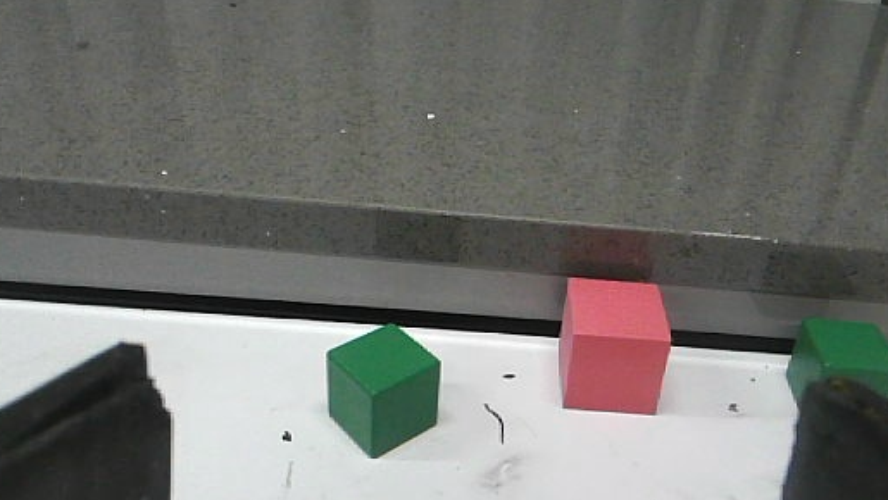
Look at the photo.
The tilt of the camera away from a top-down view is 57°.
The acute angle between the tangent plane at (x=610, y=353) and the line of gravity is 1°.
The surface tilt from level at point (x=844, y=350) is 1°.
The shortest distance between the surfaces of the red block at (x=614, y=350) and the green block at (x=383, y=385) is 78 mm.
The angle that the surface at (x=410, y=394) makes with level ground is 87°.
